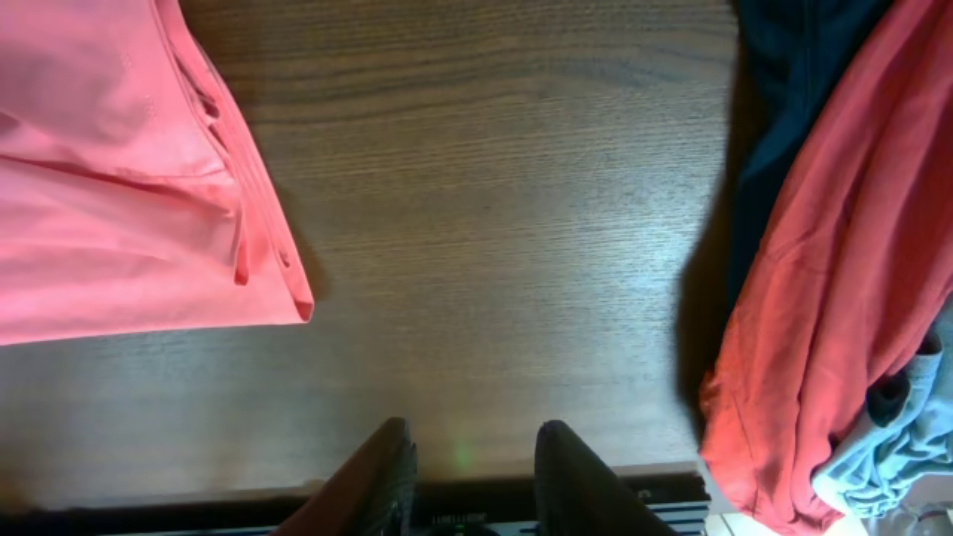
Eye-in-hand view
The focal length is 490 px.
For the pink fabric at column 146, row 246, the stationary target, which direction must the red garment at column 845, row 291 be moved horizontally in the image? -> Left
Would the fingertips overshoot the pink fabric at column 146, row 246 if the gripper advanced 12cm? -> No
